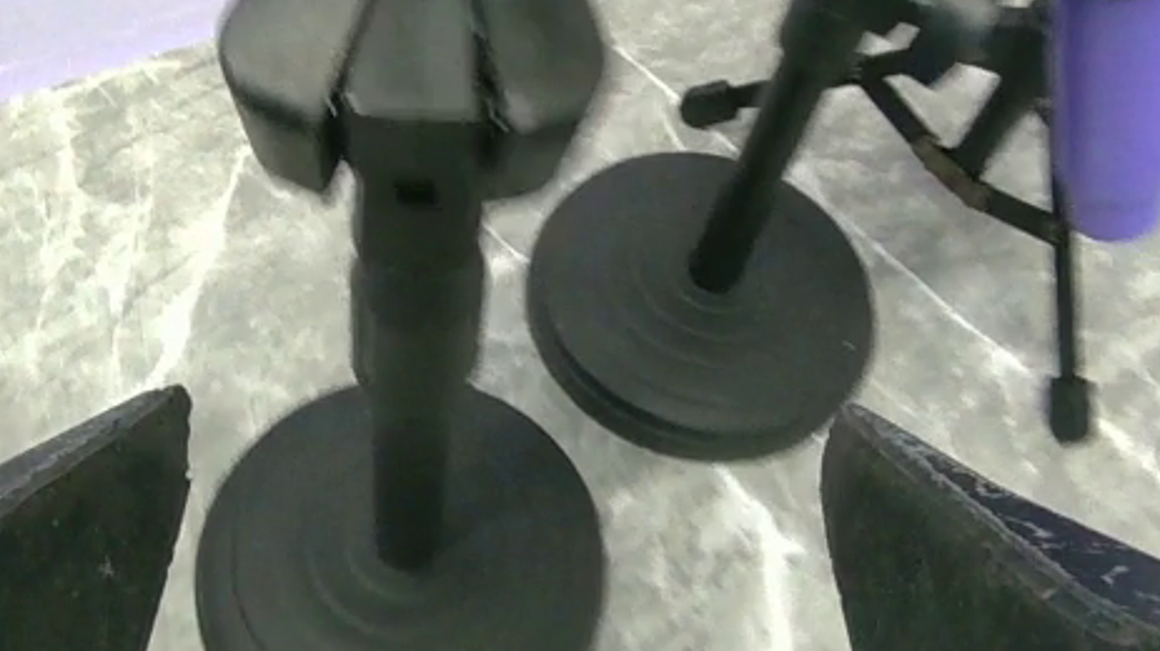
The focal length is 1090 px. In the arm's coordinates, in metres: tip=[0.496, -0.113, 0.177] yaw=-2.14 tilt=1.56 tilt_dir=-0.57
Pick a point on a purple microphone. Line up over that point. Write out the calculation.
Purple microphone: at (1116, 86)
Where the gripper would land: (504, 421)
Offset right in the picture ≈ 0.141 m
Offset up in the picture ≈ 0.117 m
Picture right, in the arm's axes = (cos(yaw), sin(yaw)) = (cos(-2.14), sin(-2.14)) = (-0.539, -0.842)
Picture up, in the arm's axes = (-sin(yaw), cos(yaw)) = (0.842, -0.539)
Move = offset right * picture right + offset up * picture up = 0.141 * (-0.539, -0.842) + 0.117 * (0.842, -0.539) = (0.023, -0.182) m
Goal = tip + move = (0.496, -0.113) + (0.023, -0.182) = (0.519, -0.295) m
Length of the move = sqrt(0.023^2 + (-0.182)^2) = 0.183 m
Already lined up (within 0.02 m)? 0.183 >= 0.02, so no
